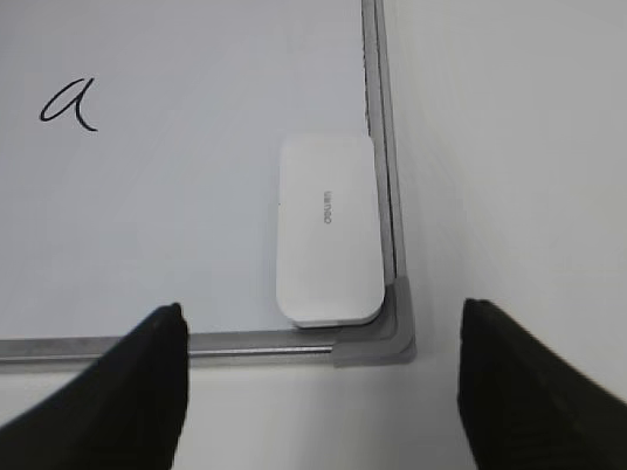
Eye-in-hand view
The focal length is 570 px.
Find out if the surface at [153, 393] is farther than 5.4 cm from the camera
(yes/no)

Yes.

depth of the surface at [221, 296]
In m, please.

0.357 m.

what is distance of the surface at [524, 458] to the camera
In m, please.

0.088 m.

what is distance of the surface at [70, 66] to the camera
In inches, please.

18.7 in.

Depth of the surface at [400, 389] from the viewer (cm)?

32.4 cm.

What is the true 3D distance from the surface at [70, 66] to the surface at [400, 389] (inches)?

14.5 in.

